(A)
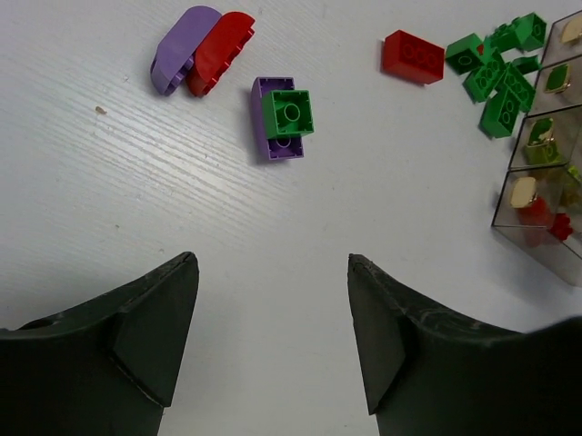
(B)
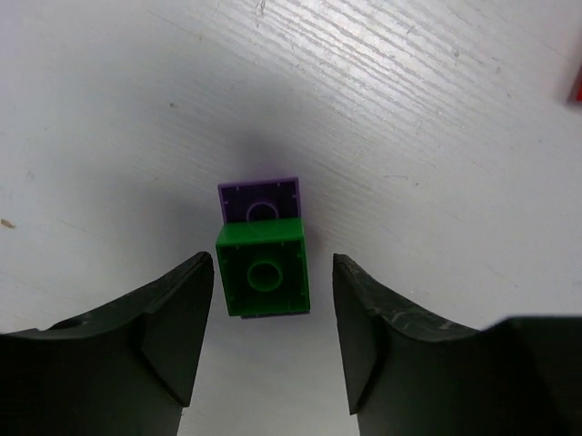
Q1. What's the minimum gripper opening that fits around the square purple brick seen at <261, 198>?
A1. 0.015 metres.

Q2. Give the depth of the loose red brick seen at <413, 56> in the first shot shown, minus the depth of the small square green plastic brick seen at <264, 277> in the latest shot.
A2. 0.208 metres.

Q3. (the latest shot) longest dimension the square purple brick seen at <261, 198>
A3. 0.030 metres.

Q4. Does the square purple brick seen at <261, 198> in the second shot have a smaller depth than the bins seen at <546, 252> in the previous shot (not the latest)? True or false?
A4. True.

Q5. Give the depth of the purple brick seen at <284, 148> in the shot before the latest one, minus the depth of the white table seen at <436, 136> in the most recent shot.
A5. 0.133 metres.

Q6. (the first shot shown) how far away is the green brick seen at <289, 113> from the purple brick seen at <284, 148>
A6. 0.029 metres.

